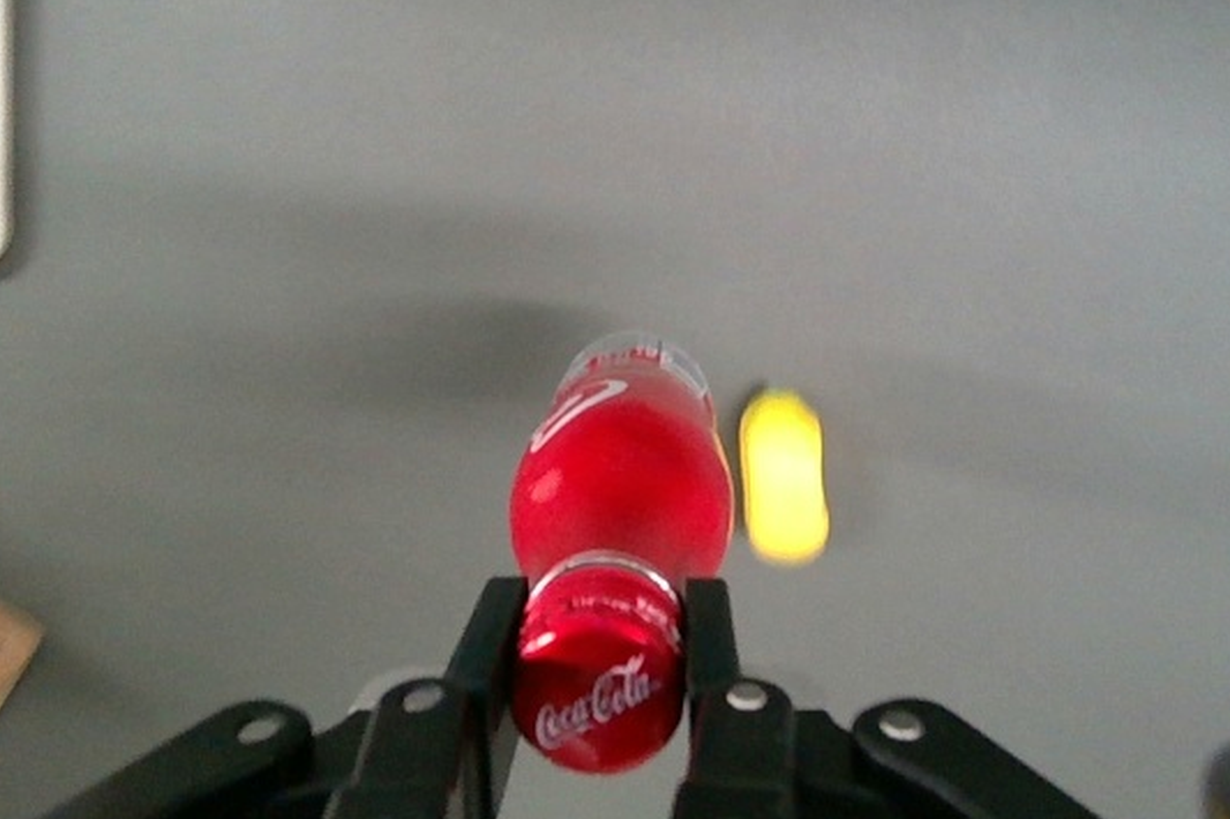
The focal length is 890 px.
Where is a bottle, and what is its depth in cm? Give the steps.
Position in the image: (621, 490)
Edges: (515, 552), (723, 552)
Size in pixels = 723 − 515 = 208 px
Real size ≈ 4.2 cm
Distance from the camera = focal length × real size / size in pixels = 890 × 4.2 / 208 = 18.0 cm
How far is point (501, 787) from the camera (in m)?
0.13
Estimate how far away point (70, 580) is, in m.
0.50
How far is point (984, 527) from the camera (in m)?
0.47
